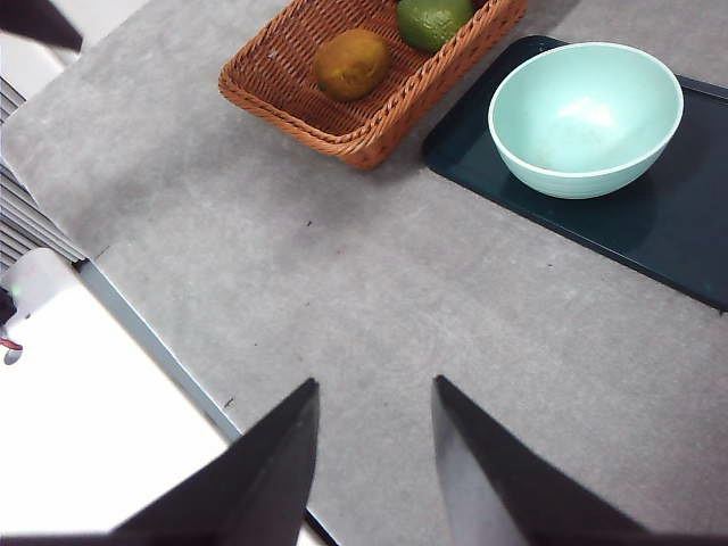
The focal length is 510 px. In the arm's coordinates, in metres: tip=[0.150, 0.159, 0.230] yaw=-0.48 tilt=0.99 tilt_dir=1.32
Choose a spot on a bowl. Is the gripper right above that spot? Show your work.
Bowl: pixel (582, 118)
Spot straight below the gripper: (491, 521)
Error right in the image ≈ 0.105 m
Error up in the image ≈ 0.273 m
Image right, in the arm's axes = (cos(yaw), sin(yaw)) = (cos(-0.48), sin(-0.48)) = (0.887, -0.462)
Image up, in the arm's axes = (-sin(yaw), cos(yaw)) = (0.462, 0.887)
Move = error right * image right + error up * image up = 0.105 * (0.887, -0.462) + 0.273 * (0.462, 0.887) = (0.219, 0.194) m
Goal = tip + move = (0.150, 0.159) + (0.219, 0.194) = (0.369, 0.353) m
Length of the move = sqrt(0.219^2 + 0.194^2) = 0.293 m
Lined up (within 0.02 m)? 0.293 >= 0.02, so no
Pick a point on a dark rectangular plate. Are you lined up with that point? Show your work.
Dark rectangular plate: pixel (663, 226)
Spot straight below the gripper: (491, 521)
Error right in the image ≈ 0.134 m
Error up in the image ≈ 0.173 m
Image right, in the arm's axes = (cos(yaw), sin(yaw)) = (cos(-0.48), sin(-0.48)) = (0.887, -0.462)
Image up, in the arm's axes = (-sin(yaw), cos(yaw)) = (0.462, 0.887)
Move = error right * image right + error up * image up = 0.134 * (0.887, -0.462) + 0.173 * (0.462, 0.887) = (0.199, 0.092) m
Goal = tip + move = (0.150, 0.159) + (0.199, 0.092) = (0.349, 0.251) m
Length of the move = sqrt(0.199^2 + 0.092^2) = 0.219 m
Lined up (within 0.02 m)? 0.219 >= 0.02, so no
